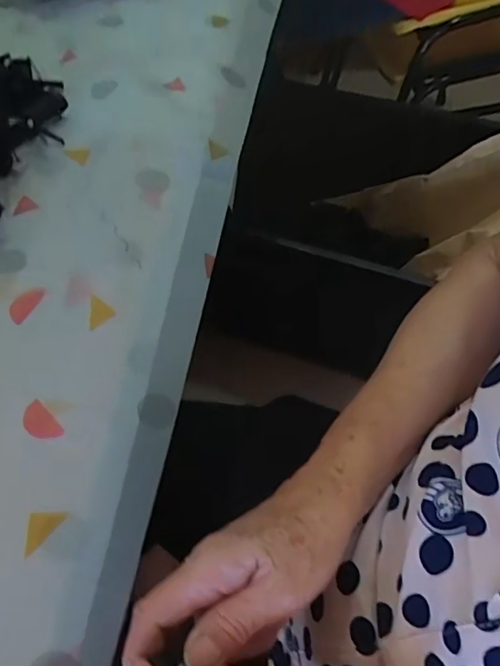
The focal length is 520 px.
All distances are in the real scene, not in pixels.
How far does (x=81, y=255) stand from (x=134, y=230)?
5.1 centimetres

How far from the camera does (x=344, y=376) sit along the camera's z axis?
1.047 m

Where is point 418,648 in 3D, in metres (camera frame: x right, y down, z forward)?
(0.081, 0.153, 0.235)

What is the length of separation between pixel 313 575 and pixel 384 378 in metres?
0.130

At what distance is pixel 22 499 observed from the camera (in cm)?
33.0

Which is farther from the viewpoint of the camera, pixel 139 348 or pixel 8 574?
pixel 139 348

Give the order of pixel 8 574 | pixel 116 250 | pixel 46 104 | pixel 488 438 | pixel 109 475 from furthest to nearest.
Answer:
1. pixel 46 104
2. pixel 116 250
3. pixel 109 475
4. pixel 8 574
5. pixel 488 438

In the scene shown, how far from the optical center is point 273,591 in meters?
0.231

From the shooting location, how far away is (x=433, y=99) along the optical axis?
1090 millimetres

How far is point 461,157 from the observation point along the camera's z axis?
97.5 centimetres

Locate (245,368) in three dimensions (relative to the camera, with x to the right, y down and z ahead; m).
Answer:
(-0.011, 0.082, 1.073)

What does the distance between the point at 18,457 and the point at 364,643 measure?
9.91 inches

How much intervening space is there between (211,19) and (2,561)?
0.630m

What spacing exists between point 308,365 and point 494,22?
0.683 meters

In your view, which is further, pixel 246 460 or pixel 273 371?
pixel 273 371

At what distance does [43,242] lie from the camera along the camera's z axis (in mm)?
468

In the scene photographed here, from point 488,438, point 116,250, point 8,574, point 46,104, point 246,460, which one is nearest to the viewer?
point 488,438

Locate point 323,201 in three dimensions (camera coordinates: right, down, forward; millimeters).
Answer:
(158, -276, 1212)

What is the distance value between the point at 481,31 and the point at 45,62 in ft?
2.603

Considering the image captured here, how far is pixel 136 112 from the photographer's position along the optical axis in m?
0.555

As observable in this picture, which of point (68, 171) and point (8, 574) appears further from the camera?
point (68, 171)

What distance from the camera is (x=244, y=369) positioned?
1.073 m

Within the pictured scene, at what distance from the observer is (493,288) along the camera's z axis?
347 mm
